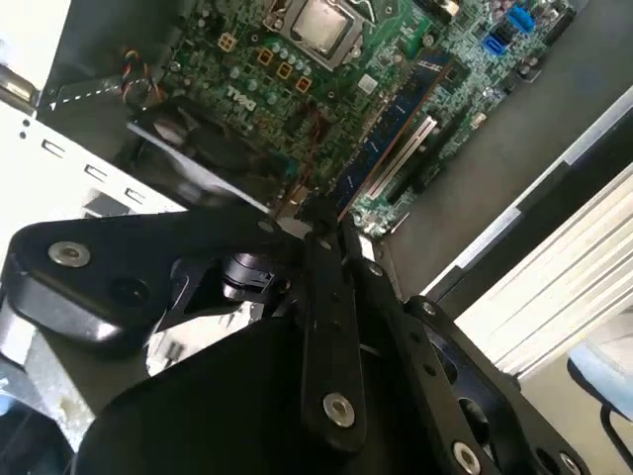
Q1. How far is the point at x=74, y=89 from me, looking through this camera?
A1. 222 millimetres

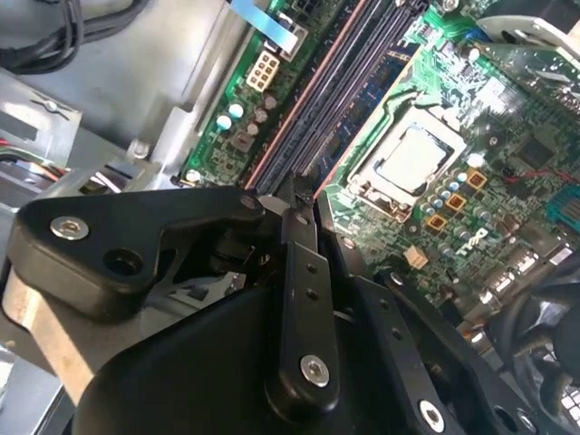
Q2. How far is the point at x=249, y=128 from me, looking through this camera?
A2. 203 millimetres

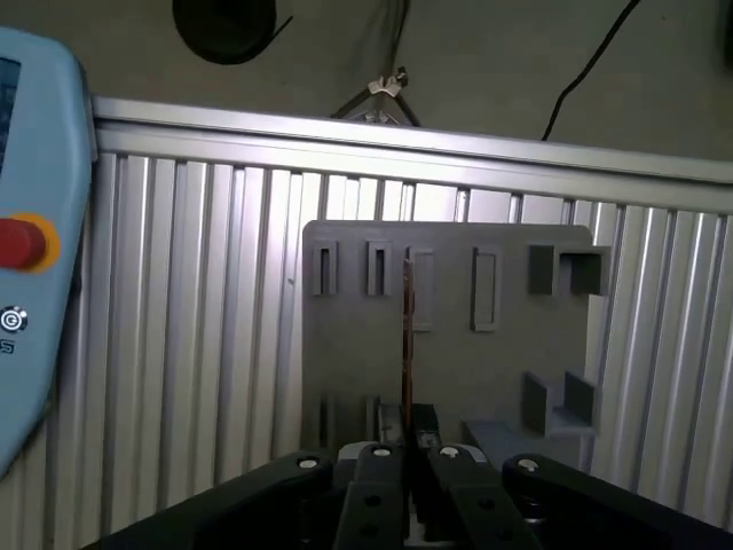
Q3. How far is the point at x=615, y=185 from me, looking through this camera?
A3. 330 millimetres

